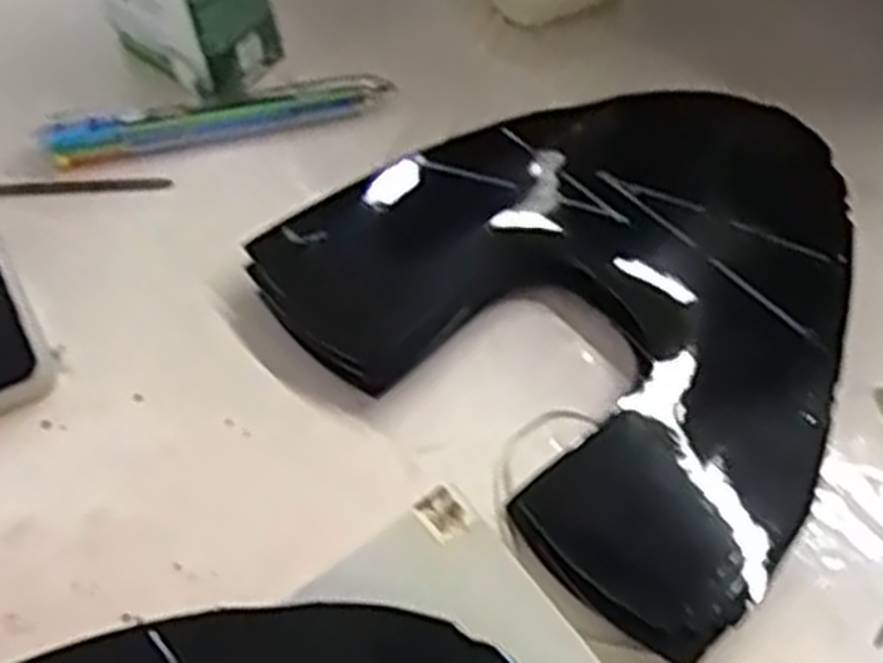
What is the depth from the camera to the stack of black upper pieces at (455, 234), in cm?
38.5
